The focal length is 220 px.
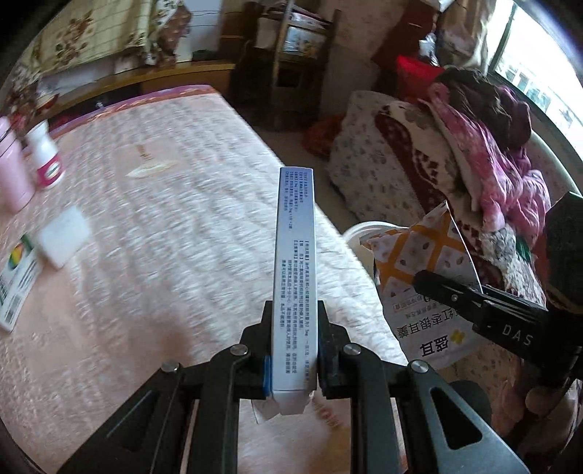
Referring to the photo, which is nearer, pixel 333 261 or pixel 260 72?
pixel 333 261

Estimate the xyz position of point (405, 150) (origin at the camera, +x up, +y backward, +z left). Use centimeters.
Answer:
(31.2, -58.2, -35.8)

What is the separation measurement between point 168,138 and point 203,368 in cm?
36.0

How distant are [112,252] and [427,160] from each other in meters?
0.750

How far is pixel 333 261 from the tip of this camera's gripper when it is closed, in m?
0.109

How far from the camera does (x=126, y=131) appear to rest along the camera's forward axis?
291 millimetres

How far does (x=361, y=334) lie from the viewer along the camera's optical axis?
0.613 feet

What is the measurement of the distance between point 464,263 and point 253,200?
0.220 meters

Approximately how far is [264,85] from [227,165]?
114.4cm

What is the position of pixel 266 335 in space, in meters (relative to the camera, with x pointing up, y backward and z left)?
(-0.034, -0.085, 0.010)

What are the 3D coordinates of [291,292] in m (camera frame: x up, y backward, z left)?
(-0.017, -0.087, 0.000)

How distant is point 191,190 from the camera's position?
23.9 centimetres

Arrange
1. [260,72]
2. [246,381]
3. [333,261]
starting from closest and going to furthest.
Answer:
1. [246,381]
2. [333,261]
3. [260,72]

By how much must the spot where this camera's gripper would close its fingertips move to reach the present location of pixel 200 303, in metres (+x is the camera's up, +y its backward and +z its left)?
(-0.009, -0.041, 0.075)

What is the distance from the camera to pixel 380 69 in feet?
3.444

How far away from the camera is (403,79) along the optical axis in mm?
647

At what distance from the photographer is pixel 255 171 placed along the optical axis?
0.930 feet

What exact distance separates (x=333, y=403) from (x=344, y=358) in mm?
111

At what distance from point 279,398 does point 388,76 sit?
1663 millimetres

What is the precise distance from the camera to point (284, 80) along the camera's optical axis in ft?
3.522

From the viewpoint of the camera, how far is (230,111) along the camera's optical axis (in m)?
0.392

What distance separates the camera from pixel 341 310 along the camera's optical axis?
19.7 centimetres

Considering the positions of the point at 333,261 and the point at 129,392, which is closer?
the point at 129,392

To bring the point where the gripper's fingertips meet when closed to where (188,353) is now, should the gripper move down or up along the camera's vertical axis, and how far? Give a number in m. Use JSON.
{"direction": "down", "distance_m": 0.044}

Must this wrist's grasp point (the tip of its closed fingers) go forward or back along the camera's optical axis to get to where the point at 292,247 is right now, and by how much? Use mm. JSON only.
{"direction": "back", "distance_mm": 35}

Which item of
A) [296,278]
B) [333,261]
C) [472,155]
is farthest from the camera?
[472,155]

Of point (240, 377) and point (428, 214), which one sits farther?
point (428, 214)
